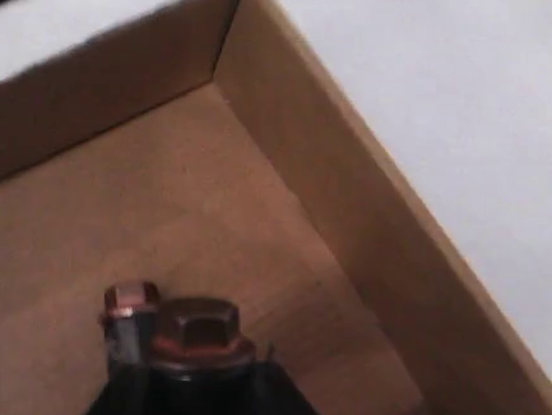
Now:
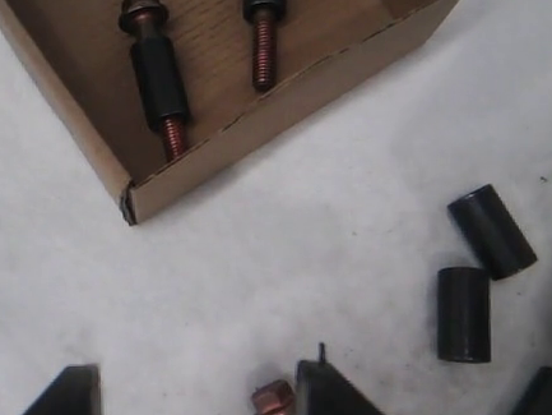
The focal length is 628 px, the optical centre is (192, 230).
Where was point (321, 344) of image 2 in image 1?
out of view
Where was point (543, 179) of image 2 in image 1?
out of view
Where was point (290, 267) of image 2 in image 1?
out of view
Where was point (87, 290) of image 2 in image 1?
out of view
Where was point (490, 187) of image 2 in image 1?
out of view
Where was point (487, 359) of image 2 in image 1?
out of view
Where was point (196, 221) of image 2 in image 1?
out of view
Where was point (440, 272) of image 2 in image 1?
out of view
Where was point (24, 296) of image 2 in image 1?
out of view
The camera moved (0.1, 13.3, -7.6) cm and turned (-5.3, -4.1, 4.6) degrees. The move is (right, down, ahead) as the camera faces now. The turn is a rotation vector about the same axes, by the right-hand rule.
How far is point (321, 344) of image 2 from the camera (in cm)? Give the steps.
Match in image 1: out of view, so can't triangulate
Depth by eye ≈ 24.3 cm
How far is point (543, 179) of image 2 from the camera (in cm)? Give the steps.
Match in image 1: out of view, so can't triangulate
Depth by eye ≈ 26.3 cm
